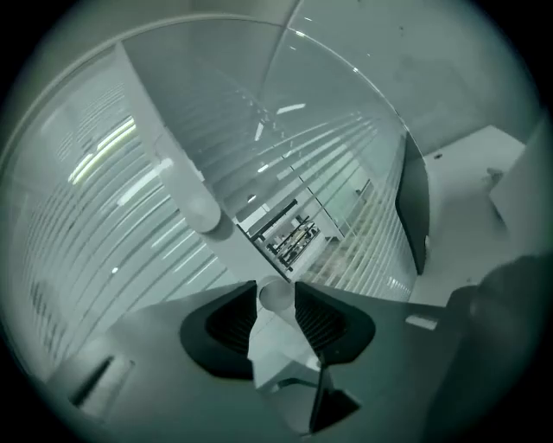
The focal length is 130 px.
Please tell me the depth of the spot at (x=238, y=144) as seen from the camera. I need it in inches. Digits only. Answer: 6.1
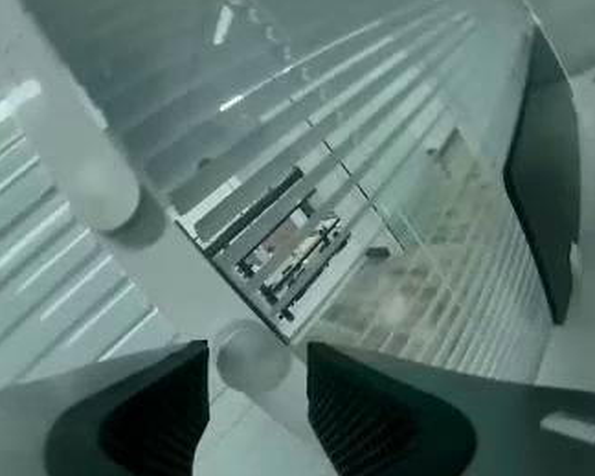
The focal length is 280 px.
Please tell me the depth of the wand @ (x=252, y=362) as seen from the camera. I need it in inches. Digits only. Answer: 4.5
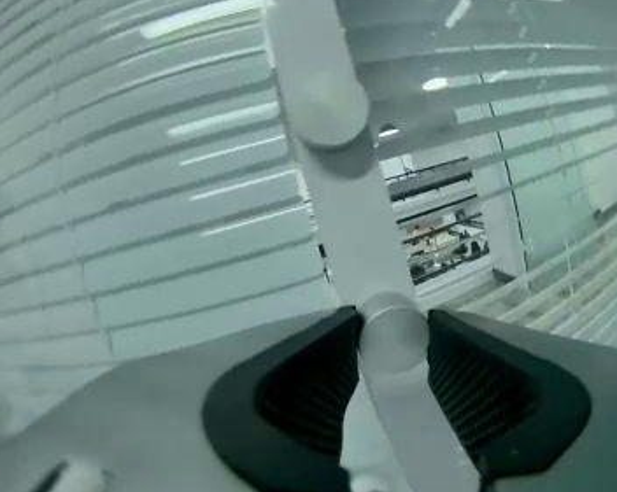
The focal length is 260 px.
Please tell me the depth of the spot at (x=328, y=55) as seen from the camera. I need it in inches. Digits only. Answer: 3.8
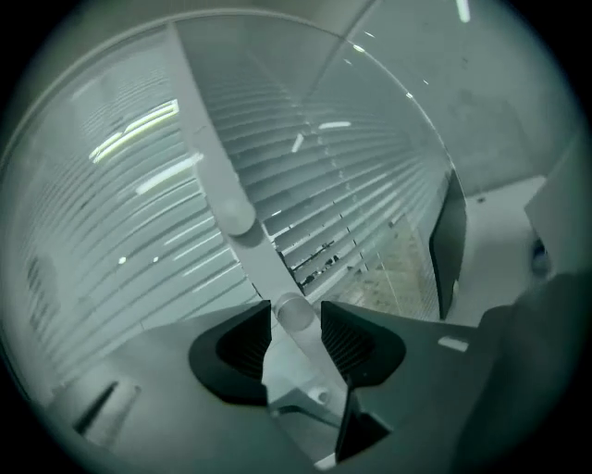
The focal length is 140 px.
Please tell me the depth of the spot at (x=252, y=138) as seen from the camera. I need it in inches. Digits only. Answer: 6.0
